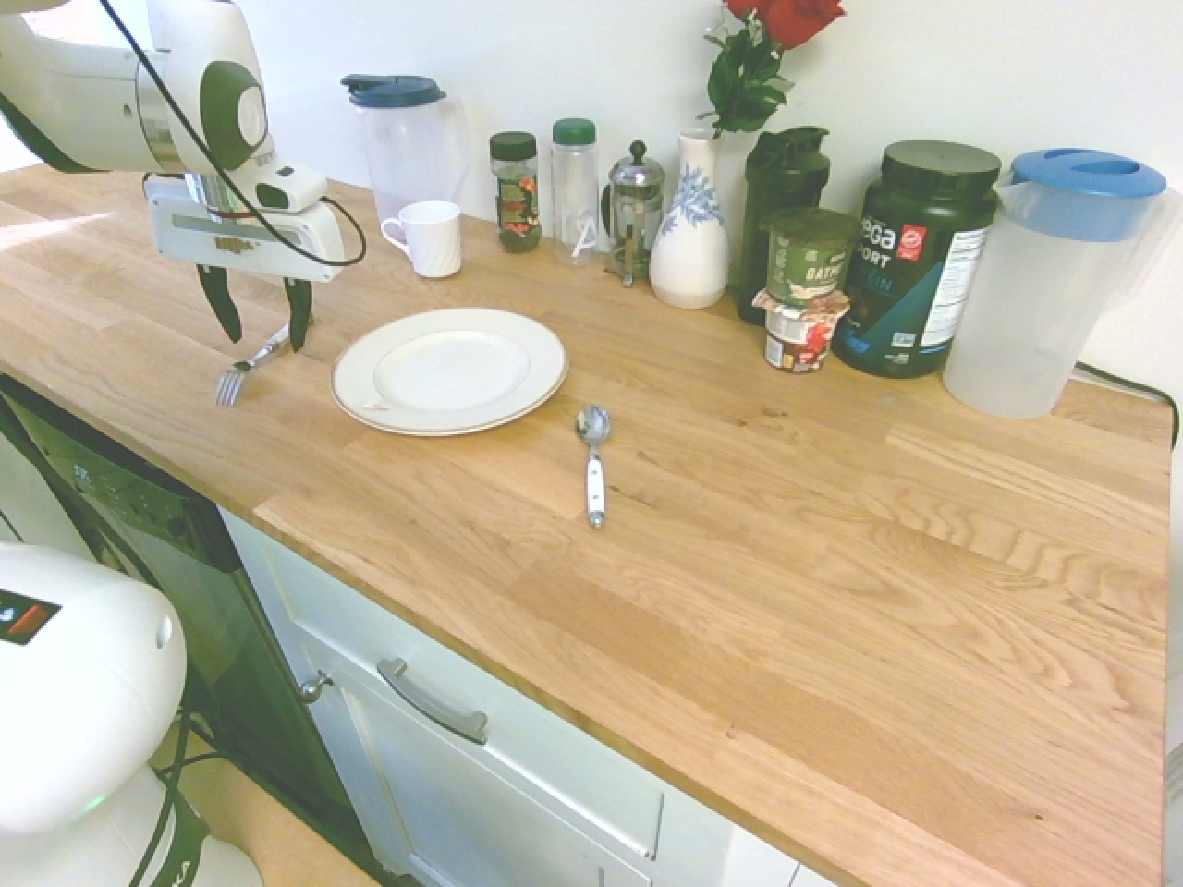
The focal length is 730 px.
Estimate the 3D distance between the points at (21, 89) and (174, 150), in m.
0.10
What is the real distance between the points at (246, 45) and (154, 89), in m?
0.13
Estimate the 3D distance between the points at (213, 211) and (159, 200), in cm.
6.7
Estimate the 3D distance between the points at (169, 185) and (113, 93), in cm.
19.3
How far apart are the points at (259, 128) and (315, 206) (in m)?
0.10
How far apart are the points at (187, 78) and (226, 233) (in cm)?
20.2
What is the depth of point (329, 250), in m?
0.75
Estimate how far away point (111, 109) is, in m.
0.57
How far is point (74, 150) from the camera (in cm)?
58.6
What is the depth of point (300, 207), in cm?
71.1
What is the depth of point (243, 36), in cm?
65.3
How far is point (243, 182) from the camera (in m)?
0.70
